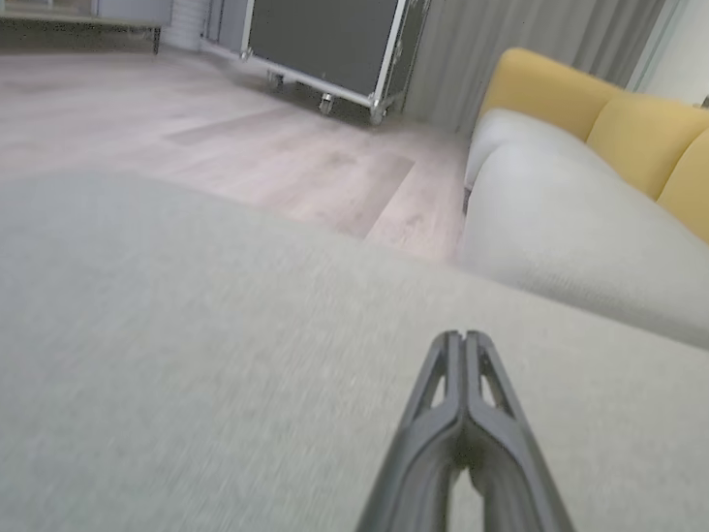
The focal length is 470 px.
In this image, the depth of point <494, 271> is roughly 681 mm.
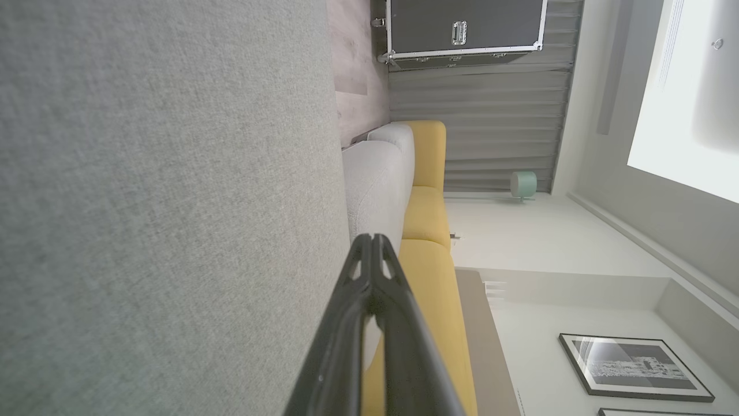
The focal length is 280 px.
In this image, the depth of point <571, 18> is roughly 2820 mm.
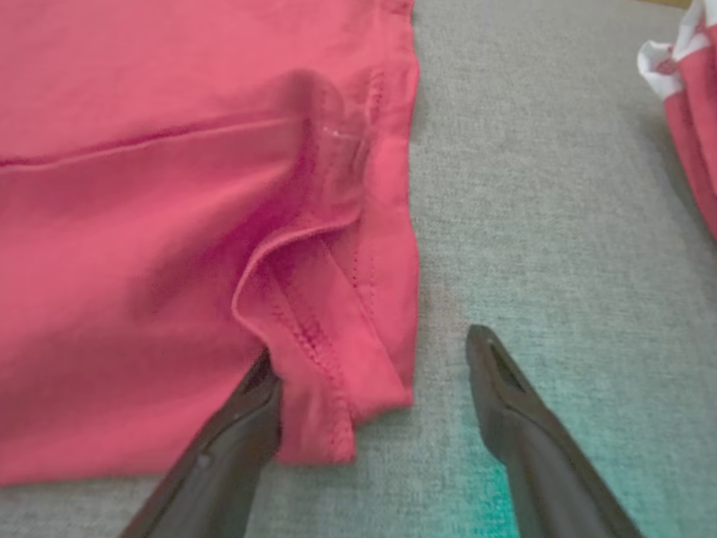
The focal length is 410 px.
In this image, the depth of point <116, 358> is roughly 91 mm.
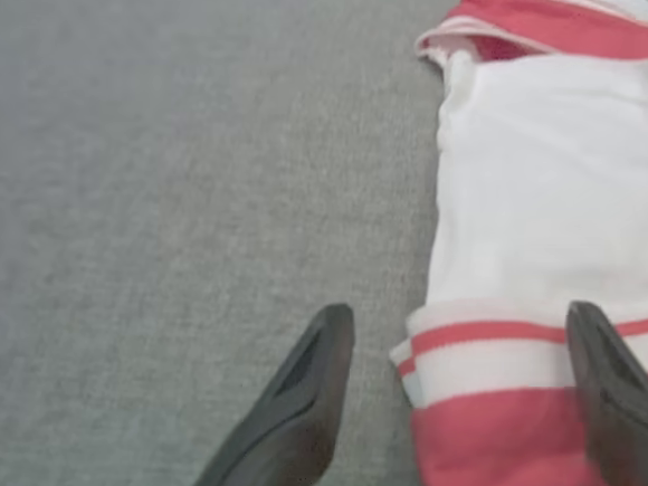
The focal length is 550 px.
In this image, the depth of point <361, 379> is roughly 116 mm.
